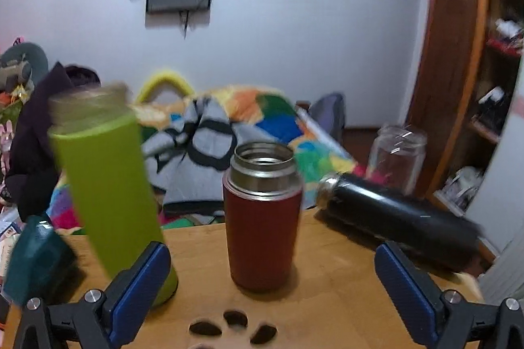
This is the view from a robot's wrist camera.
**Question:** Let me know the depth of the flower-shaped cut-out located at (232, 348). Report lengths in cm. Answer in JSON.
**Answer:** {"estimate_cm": 15.9}

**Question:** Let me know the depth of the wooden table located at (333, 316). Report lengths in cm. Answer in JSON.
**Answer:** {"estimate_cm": 19.0}

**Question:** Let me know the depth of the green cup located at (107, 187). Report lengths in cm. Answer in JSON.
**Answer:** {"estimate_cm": 12.5}

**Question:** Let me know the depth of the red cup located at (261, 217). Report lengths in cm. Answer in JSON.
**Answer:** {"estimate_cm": 16.9}

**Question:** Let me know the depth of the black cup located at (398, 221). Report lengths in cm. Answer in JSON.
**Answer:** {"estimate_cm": 24.7}

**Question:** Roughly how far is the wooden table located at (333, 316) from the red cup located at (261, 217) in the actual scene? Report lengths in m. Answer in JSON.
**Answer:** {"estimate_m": 0.117}

